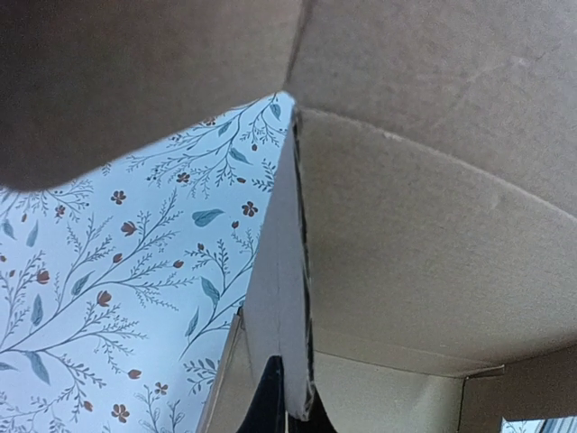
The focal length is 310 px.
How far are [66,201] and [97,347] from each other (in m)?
0.160

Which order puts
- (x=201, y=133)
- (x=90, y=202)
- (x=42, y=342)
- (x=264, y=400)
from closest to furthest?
(x=264, y=400), (x=42, y=342), (x=90, y=202), (x=201, y=133)

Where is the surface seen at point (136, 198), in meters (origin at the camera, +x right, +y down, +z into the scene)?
(-0.157, -0.014, 0.297)

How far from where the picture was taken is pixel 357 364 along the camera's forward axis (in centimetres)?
23.8

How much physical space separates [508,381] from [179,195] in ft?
1.205

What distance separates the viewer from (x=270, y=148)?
14.38 inches

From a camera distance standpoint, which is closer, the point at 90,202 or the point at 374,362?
the point at 374,362

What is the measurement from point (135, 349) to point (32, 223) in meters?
0.181

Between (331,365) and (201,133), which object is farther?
(201,133)

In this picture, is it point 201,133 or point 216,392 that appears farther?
point 201,133

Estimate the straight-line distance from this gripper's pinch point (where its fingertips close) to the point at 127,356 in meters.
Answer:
0.205

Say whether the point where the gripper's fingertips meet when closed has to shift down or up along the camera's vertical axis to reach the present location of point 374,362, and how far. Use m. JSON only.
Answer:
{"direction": "down", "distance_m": 0.074}

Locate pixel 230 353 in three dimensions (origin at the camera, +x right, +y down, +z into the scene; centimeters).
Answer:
(-4.8, 12.3, 24.5)

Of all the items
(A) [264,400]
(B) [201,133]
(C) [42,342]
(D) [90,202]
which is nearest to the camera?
(A) [264,400]

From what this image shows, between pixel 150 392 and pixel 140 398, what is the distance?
0.43 inches

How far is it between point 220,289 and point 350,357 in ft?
0.429

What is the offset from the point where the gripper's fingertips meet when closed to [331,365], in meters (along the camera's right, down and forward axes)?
(0.038, 0.079, 0.146)

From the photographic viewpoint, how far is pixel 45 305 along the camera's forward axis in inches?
8.78

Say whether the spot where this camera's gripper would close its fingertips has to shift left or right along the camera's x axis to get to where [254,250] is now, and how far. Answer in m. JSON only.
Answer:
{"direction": "left", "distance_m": 0.031}

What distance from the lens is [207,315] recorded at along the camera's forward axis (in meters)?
0.259

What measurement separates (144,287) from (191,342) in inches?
2.62

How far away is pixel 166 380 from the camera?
8.77 inches

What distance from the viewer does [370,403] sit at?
0.223 m

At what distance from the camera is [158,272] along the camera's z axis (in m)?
0.267

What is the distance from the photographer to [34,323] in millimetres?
212

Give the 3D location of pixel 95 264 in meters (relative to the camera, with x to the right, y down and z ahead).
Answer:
(-0.184, 0.051, 0.255)

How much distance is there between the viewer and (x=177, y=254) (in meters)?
0.279
